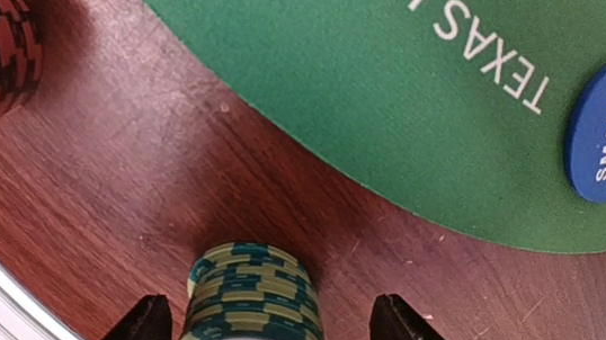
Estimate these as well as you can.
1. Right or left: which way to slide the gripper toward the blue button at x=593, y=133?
right
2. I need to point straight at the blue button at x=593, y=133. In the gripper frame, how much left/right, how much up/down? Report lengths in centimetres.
9.8 cm right; 4.7 cm up
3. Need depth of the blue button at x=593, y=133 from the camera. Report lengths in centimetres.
8.6 cm
